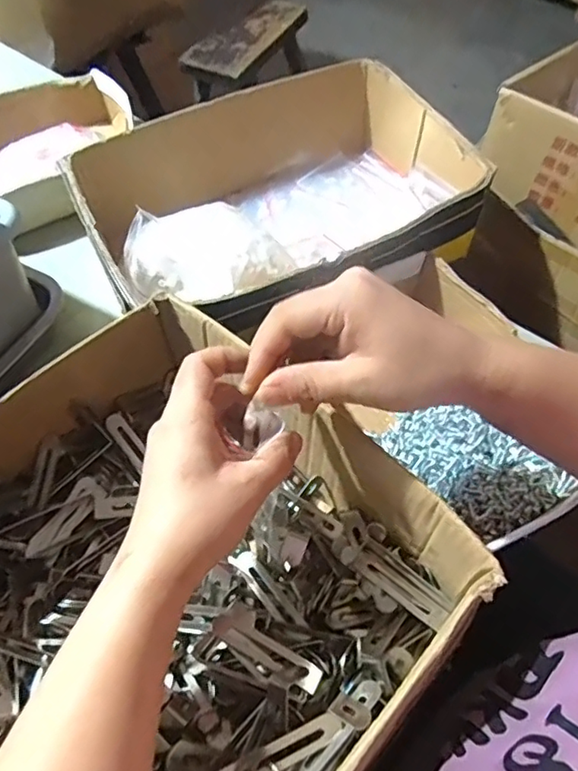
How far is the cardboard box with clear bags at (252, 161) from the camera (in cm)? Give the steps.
Opposite edges: (74, 210), (474, 150)
Real size ≈ 39.2 cm
Apparent size = √((474 - 74)² + (210 - 150)²) = 404 px
Focal length ≈ 570 px
Depth = focal length × real size / apparent size = 570 × 39.2 / 404 = 55.3 cm
